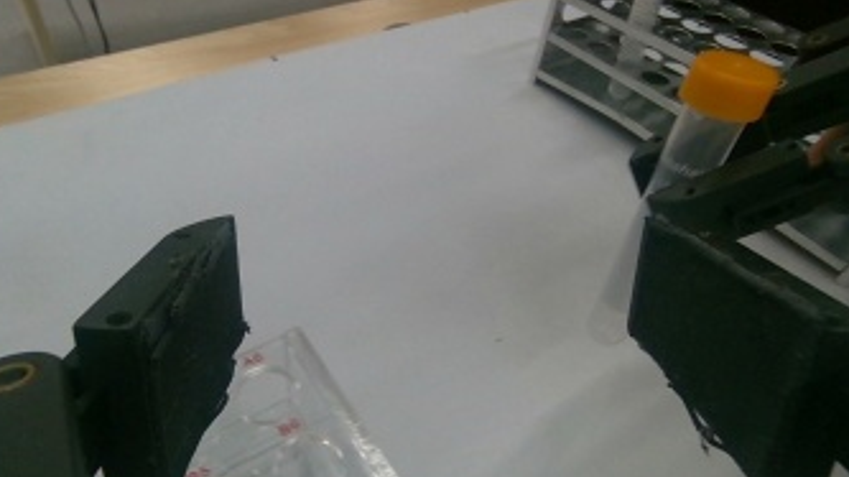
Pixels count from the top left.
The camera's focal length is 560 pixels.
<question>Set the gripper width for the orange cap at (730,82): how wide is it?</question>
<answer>I'd say 0.8 inches.</answer>
